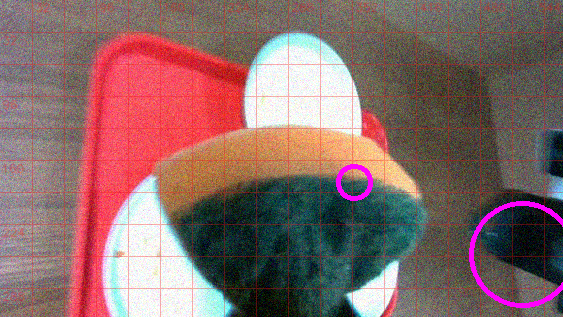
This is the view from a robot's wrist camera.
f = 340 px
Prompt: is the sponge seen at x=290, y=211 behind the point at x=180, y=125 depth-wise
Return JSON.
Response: {"answer": false}

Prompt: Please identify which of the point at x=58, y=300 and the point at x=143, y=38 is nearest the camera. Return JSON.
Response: {"answer": "point at x=58, y=300"}

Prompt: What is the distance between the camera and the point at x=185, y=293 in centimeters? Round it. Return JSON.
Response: {"answer_cm": 30}

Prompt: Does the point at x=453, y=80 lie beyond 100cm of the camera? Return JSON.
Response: {"answer": false}

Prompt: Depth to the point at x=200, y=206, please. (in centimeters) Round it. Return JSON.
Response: {"answer_cm": 7}

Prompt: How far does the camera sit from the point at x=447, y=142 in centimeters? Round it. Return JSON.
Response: {"answer_cm": 71}

